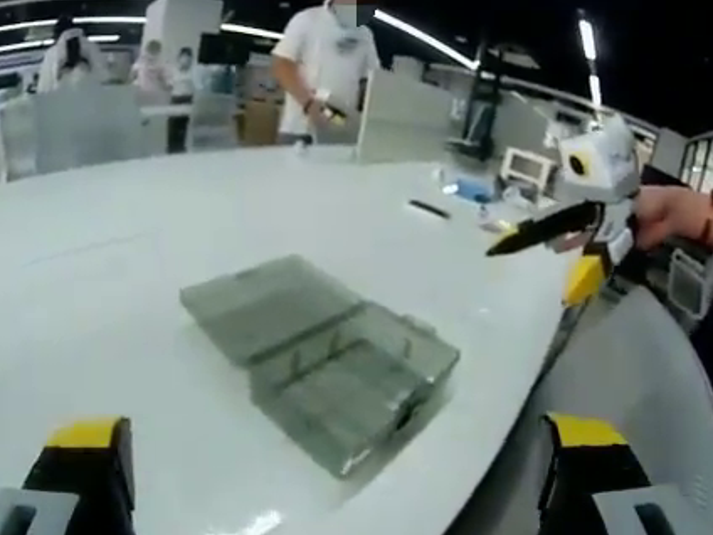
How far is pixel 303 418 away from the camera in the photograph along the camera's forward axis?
28.0 cm

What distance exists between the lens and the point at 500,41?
13.258 ft

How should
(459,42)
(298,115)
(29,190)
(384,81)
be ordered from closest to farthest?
(29,190) → (384,81) → (298,115) → (459,42)

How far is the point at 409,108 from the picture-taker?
1391 millimetres

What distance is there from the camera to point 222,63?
10.847ft

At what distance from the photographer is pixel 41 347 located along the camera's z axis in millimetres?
256

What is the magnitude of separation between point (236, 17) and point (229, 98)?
7.226ft

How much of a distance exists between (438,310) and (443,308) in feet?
0.035

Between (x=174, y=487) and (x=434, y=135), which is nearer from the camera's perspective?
(x=174, y=487)

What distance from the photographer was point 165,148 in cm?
259.8

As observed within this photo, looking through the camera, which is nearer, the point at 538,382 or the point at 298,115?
the point at 538,382

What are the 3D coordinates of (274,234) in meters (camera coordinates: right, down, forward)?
(-0.138, -0.056, 0.596)

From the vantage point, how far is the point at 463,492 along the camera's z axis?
23.6 cm

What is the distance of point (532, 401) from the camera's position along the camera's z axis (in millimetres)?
345

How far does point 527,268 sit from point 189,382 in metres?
0.642

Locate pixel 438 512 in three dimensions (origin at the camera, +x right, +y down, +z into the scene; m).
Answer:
(0.065, 0.183, 0.218)

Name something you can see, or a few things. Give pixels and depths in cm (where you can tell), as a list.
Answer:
- clear box (320, 359)
- white counter (32, 296): 31.3 cm

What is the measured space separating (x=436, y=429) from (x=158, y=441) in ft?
0.777
